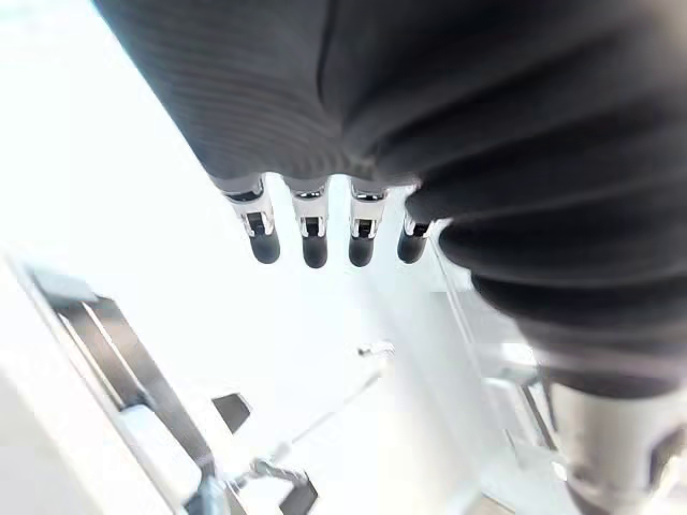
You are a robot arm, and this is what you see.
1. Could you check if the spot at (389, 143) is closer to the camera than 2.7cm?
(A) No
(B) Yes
A
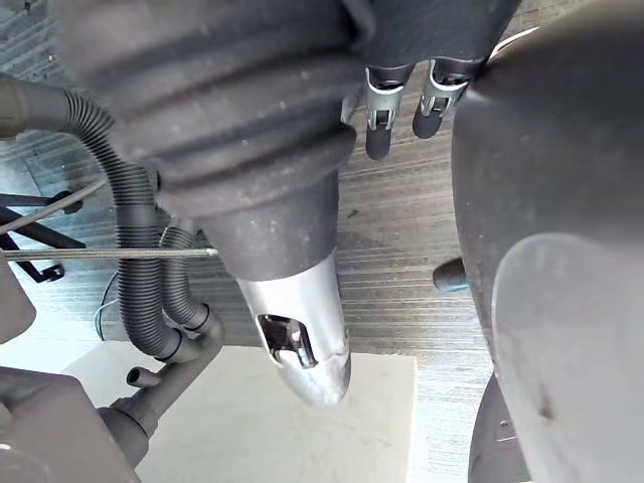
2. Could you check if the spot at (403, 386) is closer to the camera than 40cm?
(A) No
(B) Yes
A
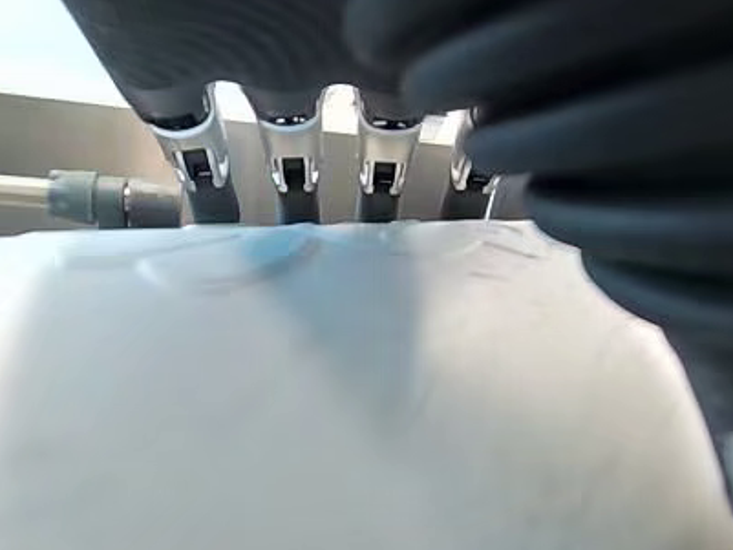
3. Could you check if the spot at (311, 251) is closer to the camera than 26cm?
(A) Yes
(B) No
A
